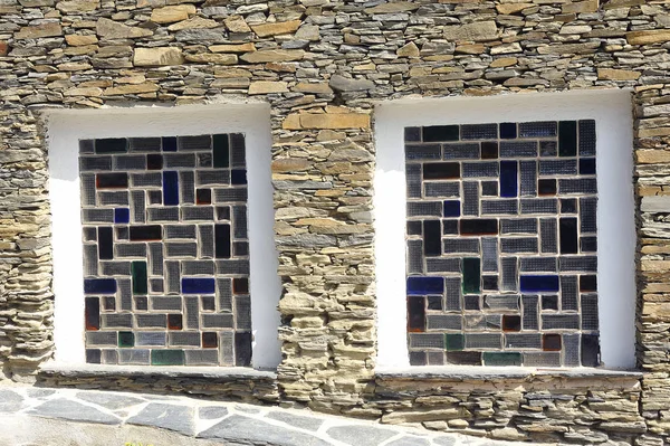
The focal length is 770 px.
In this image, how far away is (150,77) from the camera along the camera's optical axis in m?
5.34

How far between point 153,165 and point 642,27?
344cm

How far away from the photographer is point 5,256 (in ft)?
18.3

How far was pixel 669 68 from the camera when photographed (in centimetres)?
485

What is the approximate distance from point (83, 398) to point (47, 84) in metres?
2.23

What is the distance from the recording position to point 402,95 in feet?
16.7

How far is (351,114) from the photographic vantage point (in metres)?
5.16

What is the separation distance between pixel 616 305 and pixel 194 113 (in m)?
3.20

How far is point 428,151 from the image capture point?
5.28 m

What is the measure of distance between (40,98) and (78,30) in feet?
1.82

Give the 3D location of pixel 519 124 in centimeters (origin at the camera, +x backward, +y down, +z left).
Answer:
(-517, -66, -125)

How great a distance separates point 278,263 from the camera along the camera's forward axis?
536 cm

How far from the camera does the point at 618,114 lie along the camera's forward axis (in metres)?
5.06

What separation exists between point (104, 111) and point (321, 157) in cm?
161

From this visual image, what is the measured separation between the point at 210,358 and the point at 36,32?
8.61 ft

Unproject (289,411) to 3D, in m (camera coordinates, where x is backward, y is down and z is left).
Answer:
(-5.34, 1.31, 0.31)

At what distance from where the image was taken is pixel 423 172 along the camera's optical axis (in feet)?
17.4

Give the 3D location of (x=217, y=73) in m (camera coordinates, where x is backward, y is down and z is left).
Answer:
(-5.28, -1.03, 0.81)
